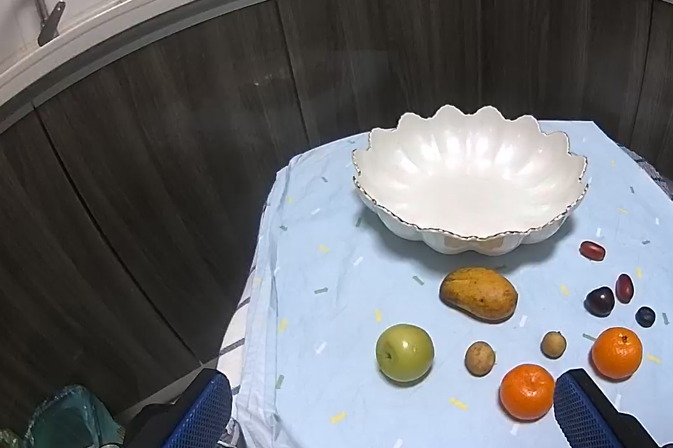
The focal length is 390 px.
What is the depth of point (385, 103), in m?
0.717
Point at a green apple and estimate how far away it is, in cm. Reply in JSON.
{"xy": [405, 351], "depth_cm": 30.2}
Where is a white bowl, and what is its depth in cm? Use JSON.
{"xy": [455, 182], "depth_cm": 51.4}
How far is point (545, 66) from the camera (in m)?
0.661
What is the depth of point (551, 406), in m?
0.275
